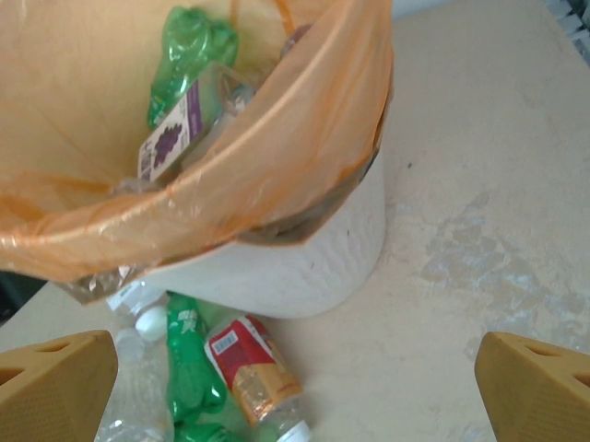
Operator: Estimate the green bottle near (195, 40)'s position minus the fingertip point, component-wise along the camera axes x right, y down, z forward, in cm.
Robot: [-8.0, -17.9, 20.0]
